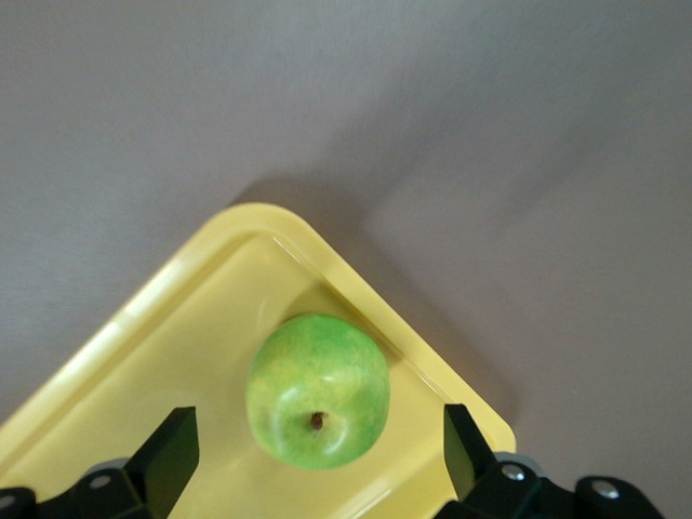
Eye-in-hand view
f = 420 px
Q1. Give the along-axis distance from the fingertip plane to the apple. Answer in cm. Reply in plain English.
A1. Along where the gripper points, the separation between its tips and the apple is 4.1cm.

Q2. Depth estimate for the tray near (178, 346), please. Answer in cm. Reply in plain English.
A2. The distance between the lens and the tray is 26.4cm.

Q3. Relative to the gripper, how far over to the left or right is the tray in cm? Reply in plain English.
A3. The side offset from the fingertips to the tray works out to 9.6cm to the left.

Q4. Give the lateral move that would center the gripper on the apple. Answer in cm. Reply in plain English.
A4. The lateral shift required before the jaws line up with the apple is 0.4cm to the left.

